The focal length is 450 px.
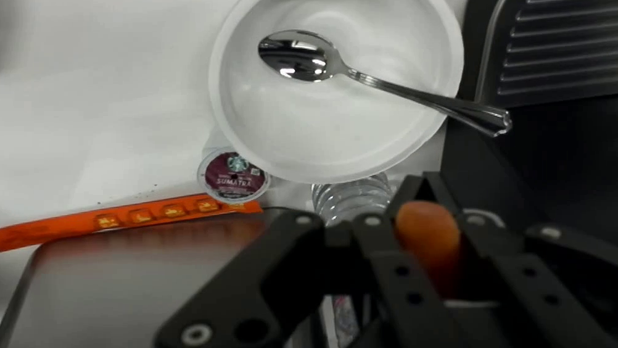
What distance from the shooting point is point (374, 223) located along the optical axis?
0.415ft

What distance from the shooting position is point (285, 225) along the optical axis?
0.402 ft

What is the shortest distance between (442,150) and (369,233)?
1.010 feet

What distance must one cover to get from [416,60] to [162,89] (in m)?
0.179

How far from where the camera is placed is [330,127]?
0.346 metres

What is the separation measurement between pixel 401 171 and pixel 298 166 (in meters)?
0.134

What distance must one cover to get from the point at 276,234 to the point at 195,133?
0.250 meters

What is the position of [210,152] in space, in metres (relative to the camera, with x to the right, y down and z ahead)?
(-0.069, -0.016, 0.323)

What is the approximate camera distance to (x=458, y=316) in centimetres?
9.1

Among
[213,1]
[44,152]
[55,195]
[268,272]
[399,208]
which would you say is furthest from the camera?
[55,195]

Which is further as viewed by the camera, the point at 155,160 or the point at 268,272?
the point at 155,160

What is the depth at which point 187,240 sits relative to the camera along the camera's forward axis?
1.228 ft

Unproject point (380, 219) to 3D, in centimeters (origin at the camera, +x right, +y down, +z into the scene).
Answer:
(2.1, 1.3, 12.9)

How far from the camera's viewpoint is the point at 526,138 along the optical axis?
31.8cm

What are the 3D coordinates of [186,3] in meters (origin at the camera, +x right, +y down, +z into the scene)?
(-0.077, -0.108, 0.285)

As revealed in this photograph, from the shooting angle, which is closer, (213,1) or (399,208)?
(399,208)

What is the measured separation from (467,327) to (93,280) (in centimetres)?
33.4

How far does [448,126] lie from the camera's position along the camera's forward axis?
0.382 metres

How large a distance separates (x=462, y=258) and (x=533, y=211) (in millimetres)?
183

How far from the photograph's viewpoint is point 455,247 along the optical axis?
0.119 meters

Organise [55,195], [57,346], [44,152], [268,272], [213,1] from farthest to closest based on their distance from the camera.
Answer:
[55,195], [44,152], [57,346], [213,1], [268,272]

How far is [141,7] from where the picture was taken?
11.17 inches
